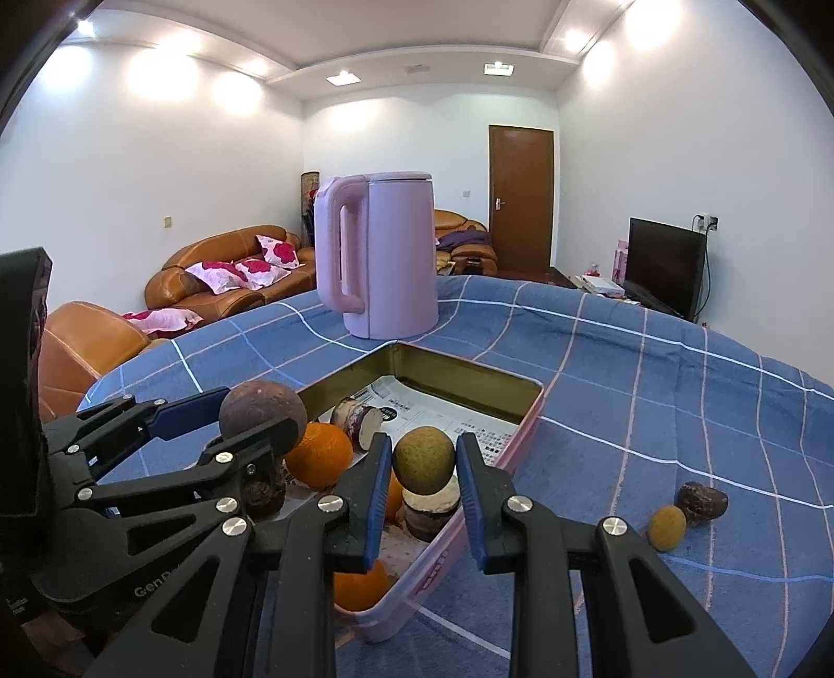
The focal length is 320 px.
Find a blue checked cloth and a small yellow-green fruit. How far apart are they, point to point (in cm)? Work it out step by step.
Blue checked cloth: at (655, 403), depth ≈ 26.1 cm
Small yellow-green fruit: at (424, 452), depth ≈ 11.5 cm
Difference across the image ≈ 24.0 cm
Depth difference = 26.1 − 11.5 = 14.6 cm
Total distance = √(difference across the image² + depth difference²) = √(24.0² + 14.6²) = 28.1 cm
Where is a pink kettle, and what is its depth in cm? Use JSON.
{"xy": [375, 222], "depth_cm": 34.7}
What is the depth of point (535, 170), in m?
3.482
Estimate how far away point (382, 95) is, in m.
3.246
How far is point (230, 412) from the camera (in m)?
0.139
